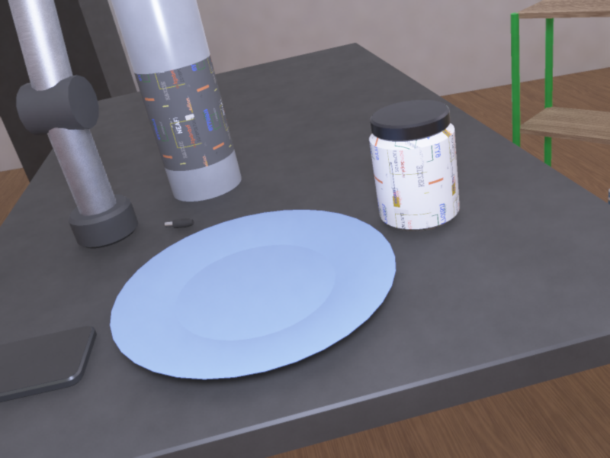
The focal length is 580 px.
1. What's the depth of the jar at (415, 165) in this frame?
19.8 inches
2. Can you tell how far the plate at (252, 294) is from the camera?
19.4 inches
3. How far is the jar at (415, 165) away from the plate at (252, 294)?
7.0 inches
4. Find the distance between the plug at (180, 223) and the camera.
25.0 inches
5. Find the depth of point (110, 371).
17.4 inches
6. Distance, the plug at (180, 223) to point (172, 361)?
9.5 inches
